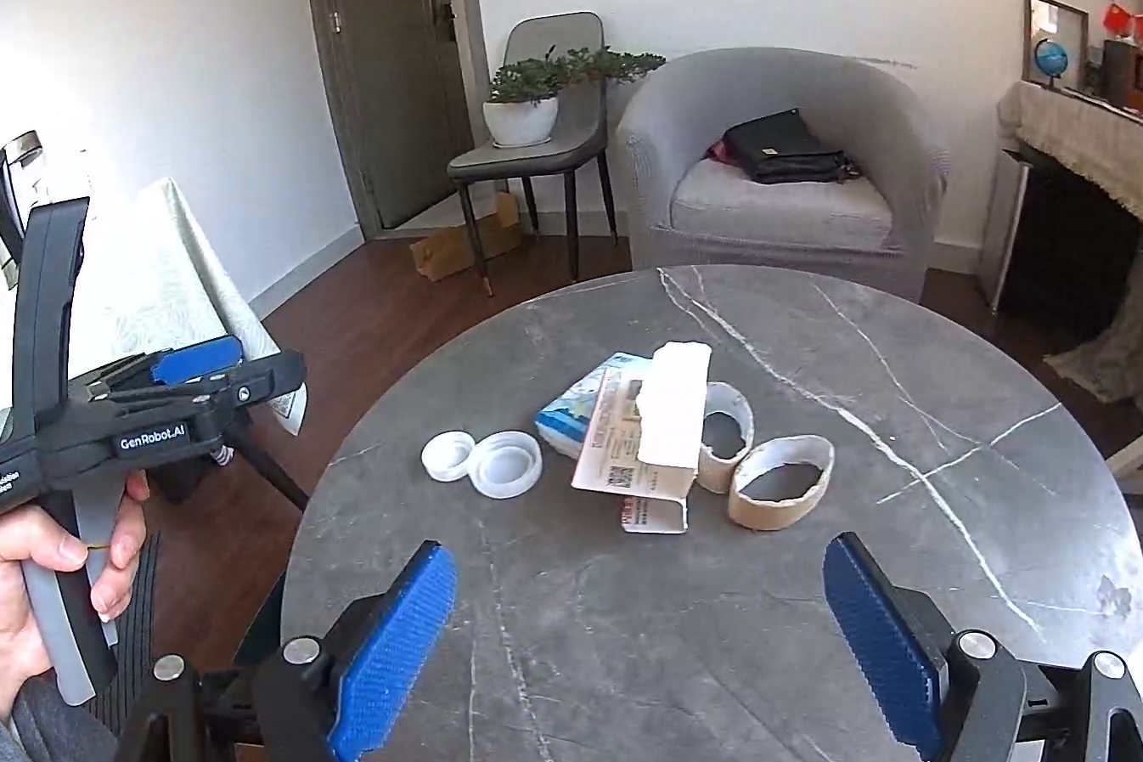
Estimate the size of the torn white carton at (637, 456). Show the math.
True size ≈ 8.5 cm
Opposite edges: (625, 530), (655, 352)
Size in pixels = sqrt((655 - 625)^2 + (530 - 352)^2) = 181 px
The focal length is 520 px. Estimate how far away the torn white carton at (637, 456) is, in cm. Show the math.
Distance = focal length * true size / size in pixels = 520 * 8.5 / 181 = 24.4 cm
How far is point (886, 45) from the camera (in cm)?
114.7
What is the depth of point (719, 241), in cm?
106.6
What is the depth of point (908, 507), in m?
0.232
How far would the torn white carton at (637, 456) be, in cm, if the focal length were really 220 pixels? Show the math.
Distance = focal length * true size / size in pixels = 220 * 8.5 / 181 = 10.3 cm
